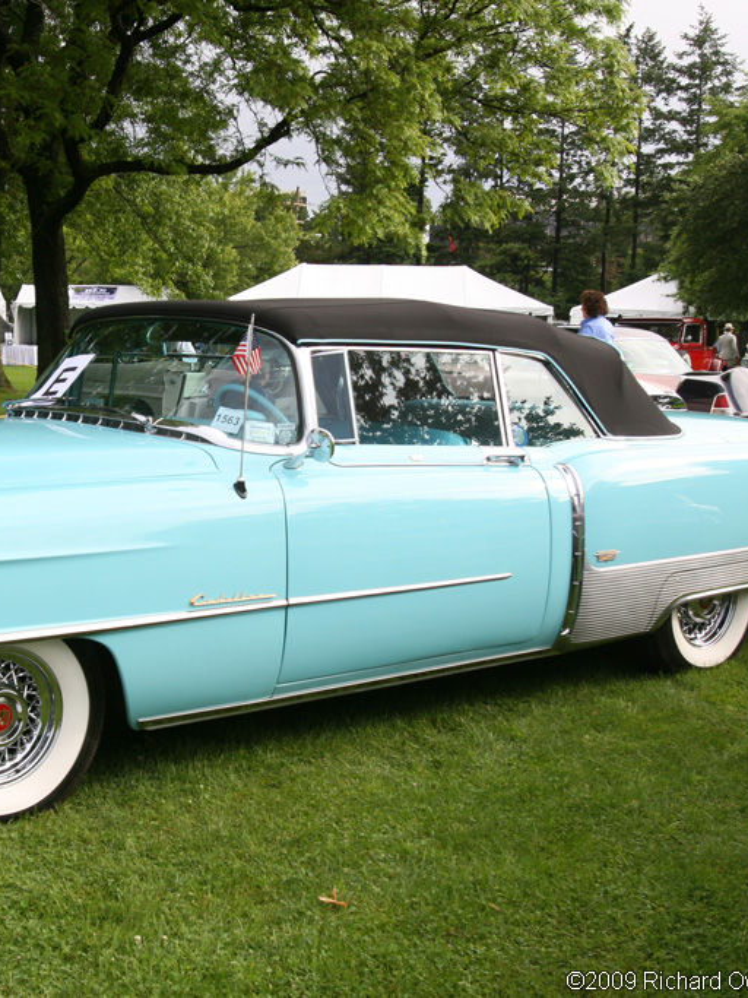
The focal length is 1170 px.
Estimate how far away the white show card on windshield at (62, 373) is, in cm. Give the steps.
Endpoints: (30, 399), (95, 355)
Actual size ≈ 32.2 cm
Size in pixels = √((95 - 30)² + (399 - 355)²) = 78 px
Distance from the camera = focal length · actual size / size in pixels = 1170 · 32.2 / 78 = 483.0 cm
